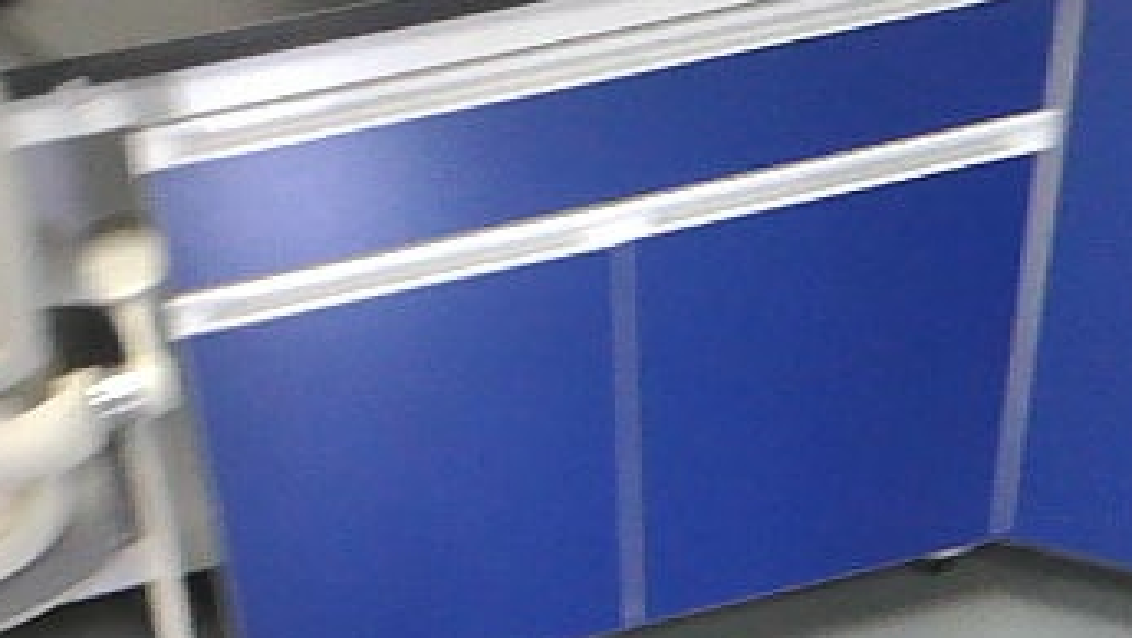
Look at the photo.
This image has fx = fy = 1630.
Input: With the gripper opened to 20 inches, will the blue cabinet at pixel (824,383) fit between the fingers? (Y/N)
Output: Y.
